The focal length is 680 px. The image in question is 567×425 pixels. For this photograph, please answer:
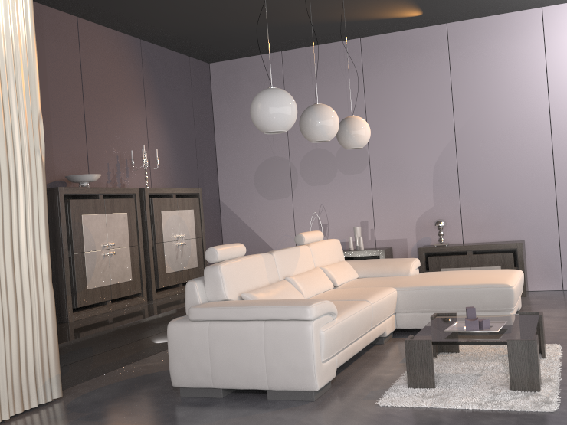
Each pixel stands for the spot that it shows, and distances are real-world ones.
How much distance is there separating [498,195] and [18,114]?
16.7ft

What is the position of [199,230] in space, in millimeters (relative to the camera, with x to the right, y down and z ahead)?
(-902, 198, 7337)

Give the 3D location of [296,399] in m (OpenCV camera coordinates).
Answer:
(0.07, 1.03, 3.74)

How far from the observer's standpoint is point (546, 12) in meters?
7.06

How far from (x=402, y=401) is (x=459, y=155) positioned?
446cm

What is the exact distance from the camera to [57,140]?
19.7ft

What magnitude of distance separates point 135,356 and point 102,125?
2486 millimetres

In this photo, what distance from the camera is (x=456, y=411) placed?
332cm

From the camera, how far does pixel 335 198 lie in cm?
804

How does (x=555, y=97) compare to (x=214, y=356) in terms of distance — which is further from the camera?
(x=555, y=97)

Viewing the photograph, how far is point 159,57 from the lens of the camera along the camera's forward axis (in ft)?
25.0

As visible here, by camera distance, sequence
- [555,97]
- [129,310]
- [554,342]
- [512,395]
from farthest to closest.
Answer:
[555,97], [129,310], [554,342], [512,395]

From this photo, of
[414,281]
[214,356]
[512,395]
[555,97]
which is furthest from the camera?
[555,97]

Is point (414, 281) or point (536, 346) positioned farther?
point (414, 281)

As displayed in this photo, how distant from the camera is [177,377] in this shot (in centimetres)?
400

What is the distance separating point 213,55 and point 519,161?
3.78 meters

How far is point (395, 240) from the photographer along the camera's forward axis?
7766mm

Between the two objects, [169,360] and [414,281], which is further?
[414,281]

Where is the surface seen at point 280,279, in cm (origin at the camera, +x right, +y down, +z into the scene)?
(-2, 48, 493)

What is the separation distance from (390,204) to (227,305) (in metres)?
4.23

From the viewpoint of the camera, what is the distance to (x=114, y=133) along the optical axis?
22.2ft

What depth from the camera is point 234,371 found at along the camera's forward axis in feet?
12.6

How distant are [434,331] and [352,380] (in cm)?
58
